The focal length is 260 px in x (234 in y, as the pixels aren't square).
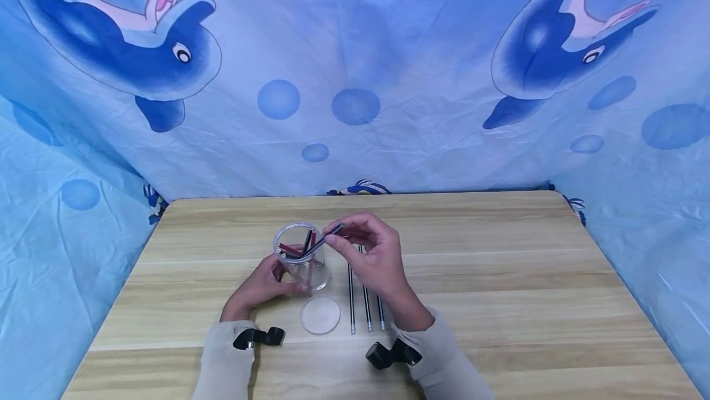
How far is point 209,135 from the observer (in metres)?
0.49

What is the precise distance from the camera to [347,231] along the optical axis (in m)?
0.36

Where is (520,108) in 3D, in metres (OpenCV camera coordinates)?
(0.294, -0.186, 0.475)

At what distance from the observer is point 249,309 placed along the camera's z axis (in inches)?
17.11

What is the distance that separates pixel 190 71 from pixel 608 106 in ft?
2.54

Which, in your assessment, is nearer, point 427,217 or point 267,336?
point 267,336

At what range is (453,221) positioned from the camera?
0.61 metres

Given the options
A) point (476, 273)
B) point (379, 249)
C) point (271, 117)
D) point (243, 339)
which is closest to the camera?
point (379, 249)

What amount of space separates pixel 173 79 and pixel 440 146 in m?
0.49

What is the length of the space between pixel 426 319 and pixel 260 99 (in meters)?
0.45

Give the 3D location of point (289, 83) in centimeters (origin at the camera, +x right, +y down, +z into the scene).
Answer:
(-11.8, -21.3, 42.6)

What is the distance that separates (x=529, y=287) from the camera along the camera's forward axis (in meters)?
0.52

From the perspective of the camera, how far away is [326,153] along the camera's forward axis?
55.2 centimetres

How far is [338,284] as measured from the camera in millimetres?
509

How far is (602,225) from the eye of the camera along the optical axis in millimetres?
576

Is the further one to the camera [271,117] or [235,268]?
[235,268]

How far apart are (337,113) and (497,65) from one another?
0.907 ft

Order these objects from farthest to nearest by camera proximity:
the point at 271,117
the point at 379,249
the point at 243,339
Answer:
the point at 271,117 → the point at 243,339 → the point at 379,249

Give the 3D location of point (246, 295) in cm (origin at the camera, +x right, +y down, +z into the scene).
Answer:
(-18.7, 17.5, 42.2)

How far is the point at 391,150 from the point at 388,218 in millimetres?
177

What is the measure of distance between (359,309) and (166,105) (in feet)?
1.70

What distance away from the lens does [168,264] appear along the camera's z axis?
0.54 m

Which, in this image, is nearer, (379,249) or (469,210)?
(379,249)
